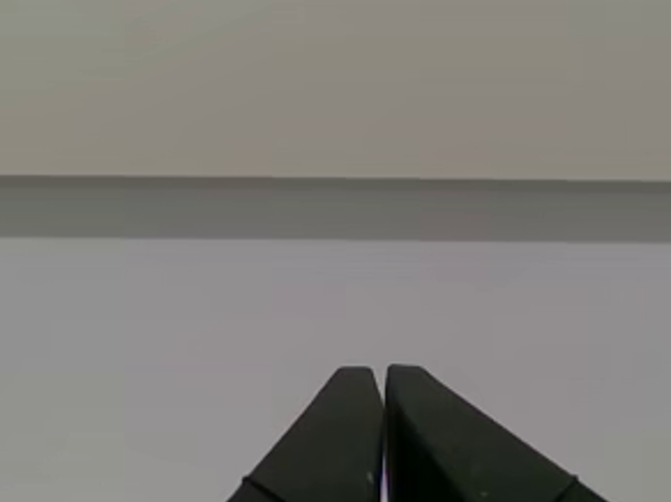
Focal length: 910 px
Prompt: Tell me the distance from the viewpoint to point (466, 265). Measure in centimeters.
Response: 47.4

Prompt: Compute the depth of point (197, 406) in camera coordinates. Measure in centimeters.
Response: 48.2

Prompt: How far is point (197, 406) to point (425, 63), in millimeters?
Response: 216

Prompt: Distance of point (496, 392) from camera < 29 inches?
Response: Yep.

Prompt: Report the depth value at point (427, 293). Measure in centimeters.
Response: 47.6

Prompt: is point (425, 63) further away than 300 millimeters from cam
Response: Yep.

